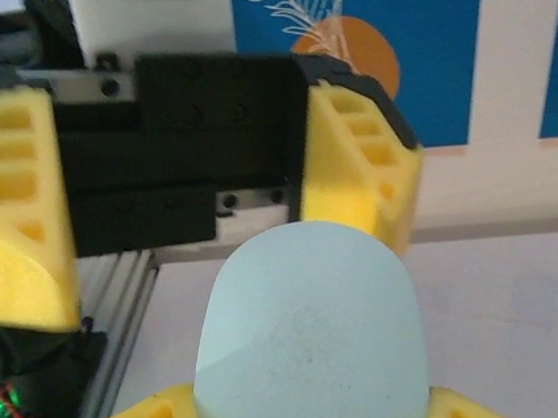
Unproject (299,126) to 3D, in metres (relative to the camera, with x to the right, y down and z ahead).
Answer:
(0.007, -0.027, 0.170)

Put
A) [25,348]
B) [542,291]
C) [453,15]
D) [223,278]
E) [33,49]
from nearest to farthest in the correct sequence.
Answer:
[223,278], [33,49], [25,348], [542,291], [453,15]

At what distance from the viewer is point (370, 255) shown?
0.095 meters

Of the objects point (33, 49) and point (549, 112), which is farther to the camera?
point (549, 112)

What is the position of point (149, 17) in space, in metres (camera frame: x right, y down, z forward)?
(-0.042, -0.062, 0.174)

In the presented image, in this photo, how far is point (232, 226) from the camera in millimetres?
819

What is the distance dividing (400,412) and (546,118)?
783 millimetres

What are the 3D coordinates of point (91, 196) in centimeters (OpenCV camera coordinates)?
(-6.1, -0.4, 17.2)

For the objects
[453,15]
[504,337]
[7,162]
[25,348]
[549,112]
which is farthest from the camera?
[549,112]

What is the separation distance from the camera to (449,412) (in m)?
0.079

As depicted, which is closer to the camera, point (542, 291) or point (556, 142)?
point (542, 291)

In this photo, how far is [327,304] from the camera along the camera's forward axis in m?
0.089

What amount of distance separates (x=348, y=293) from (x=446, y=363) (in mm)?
500

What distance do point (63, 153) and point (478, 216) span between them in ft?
2.486

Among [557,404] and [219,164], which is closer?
[219,164]

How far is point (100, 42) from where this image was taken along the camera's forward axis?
0.174 metres

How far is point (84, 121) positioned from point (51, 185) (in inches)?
2.24

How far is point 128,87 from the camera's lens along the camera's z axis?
17.1 cm

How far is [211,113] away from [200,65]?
0.016 metres

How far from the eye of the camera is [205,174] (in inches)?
7.31

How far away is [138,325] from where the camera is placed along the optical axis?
648 mm

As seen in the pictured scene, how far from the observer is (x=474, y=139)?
0.758 m

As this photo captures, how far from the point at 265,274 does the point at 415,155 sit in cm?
7.2
